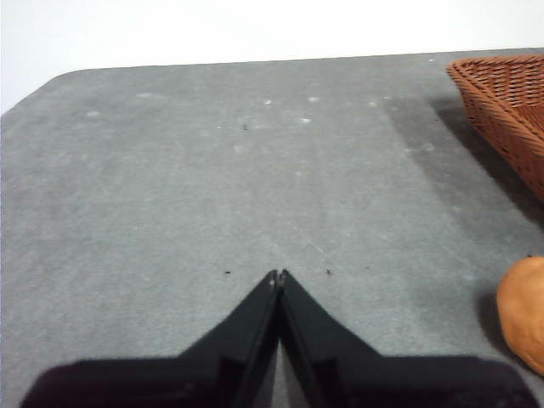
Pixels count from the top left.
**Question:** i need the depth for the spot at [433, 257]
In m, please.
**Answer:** Roughly 0.285 m.

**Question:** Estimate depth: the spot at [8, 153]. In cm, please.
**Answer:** Somewhere near 44.7 cm.

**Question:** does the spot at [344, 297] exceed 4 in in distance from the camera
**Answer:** yes

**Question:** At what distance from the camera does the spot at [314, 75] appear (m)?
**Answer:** I'd say 0.633 m.

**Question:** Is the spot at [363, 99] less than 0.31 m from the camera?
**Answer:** no

